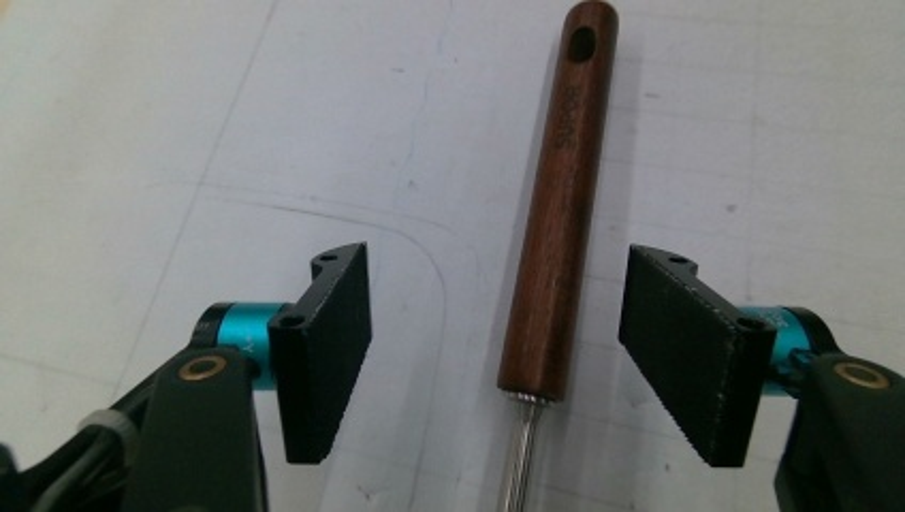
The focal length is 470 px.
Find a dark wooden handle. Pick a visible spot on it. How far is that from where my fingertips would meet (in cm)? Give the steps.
Where the fingertips would meet: at (492, 286), depth ≈ 11.4 cm
Dark wooden handle: at (536, 363), depth ≈ 11.3 cm
Forward = object depth − fingertip depth = 11.3 − 11.4 = -0.1 cm
Right of the fingertips ≈ 1.1 cm
Down from the fingertips ≈ 1.9 cm
Distance = √(forward² + right² + down²) = √((-0.1)² + 1.1² + 1.9²) = 2.2 cm
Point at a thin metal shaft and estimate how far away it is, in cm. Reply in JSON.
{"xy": [519, 461], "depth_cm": 12.4}
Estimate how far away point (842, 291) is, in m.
0.13
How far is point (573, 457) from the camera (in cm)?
12.4
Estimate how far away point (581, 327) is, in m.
0.13
